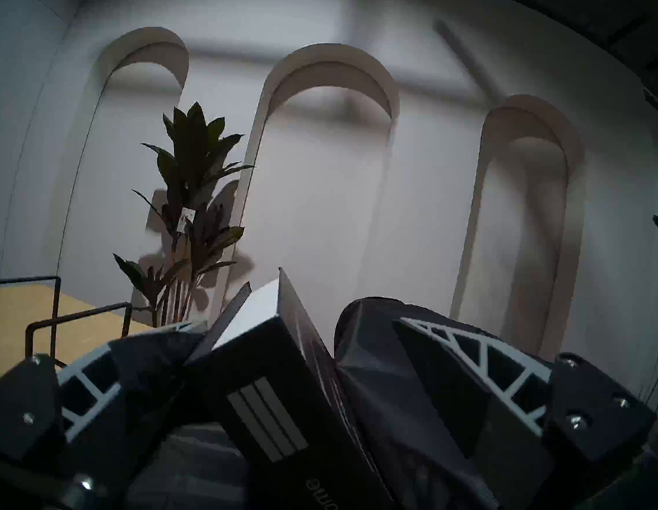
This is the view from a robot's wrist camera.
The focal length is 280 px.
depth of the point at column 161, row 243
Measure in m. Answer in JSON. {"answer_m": 1.51}
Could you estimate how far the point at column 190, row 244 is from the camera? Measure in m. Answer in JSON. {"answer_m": 1.39}
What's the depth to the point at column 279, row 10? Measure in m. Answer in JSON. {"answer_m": 1.51}
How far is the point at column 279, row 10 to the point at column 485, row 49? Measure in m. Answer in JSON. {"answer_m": 1.31}
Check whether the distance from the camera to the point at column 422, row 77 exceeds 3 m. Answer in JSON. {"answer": false}
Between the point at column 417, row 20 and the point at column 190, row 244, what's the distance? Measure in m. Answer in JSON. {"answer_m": 1.90}
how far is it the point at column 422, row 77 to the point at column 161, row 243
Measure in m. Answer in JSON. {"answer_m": 1.79}
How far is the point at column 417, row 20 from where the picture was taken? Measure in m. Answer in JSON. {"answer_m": 1.54}
